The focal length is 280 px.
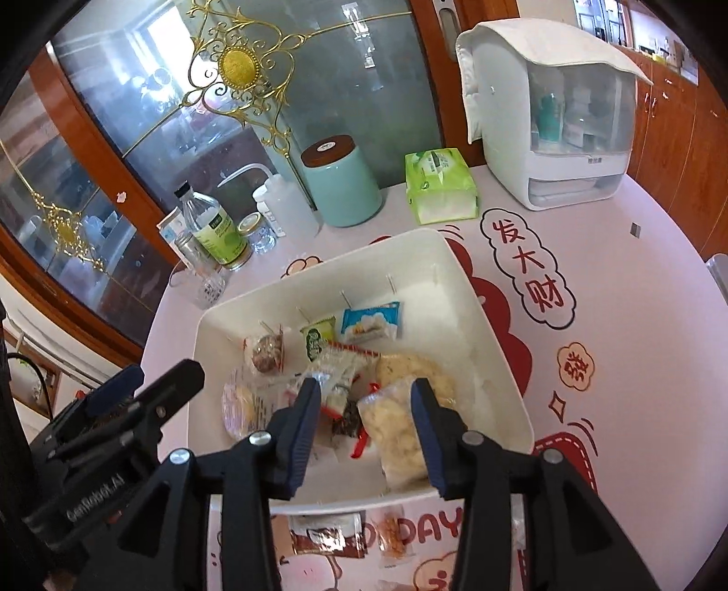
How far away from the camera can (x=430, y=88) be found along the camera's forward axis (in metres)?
0.37

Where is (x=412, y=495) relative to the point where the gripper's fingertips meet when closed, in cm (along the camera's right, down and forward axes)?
(3.1, 8.9, 3.0)

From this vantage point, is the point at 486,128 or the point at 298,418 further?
the point at 486,128

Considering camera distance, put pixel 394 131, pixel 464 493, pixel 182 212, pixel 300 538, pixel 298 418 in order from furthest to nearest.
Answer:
pixel 182 212, pixel 394 131, pixel 300 538, pixel 298 418, pixel 464 493

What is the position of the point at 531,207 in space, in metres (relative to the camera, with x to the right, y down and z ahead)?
(0.259, -0.165, 0.354)

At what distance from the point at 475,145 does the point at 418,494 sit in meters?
0.55

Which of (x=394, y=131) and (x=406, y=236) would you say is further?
(x=394, y=131)

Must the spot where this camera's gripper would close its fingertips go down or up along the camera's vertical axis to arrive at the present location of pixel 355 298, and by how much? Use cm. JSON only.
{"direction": "up", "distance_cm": 5.5}

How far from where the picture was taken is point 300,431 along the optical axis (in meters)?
0.09

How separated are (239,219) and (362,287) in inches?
14.25

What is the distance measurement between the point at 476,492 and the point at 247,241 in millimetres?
537

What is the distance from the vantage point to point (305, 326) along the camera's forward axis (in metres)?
0.35

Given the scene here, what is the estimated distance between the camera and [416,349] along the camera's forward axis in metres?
0.31

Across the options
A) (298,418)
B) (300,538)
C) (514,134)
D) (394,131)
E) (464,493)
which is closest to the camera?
(464,493)

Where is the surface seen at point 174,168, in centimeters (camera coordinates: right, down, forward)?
(-37.8, -28.6, 40.0)

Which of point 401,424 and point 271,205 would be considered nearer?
point 401,424

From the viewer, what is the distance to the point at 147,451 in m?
0.07

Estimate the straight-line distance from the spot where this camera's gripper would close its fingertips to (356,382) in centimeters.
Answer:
13.9

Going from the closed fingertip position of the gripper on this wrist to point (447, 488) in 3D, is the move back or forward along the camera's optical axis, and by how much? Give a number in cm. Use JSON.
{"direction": "back", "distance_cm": 6.4}

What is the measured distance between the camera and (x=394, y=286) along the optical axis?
34.5 centimetres

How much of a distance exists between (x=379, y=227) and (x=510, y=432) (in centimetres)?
35.8

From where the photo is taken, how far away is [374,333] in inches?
12.20

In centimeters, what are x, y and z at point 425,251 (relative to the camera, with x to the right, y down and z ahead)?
(6.8, -6.9, 30.4)

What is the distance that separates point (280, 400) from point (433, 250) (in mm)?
232

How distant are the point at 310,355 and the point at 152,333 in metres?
0.46

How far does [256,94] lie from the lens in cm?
33.3

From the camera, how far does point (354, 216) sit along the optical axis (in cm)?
44.1
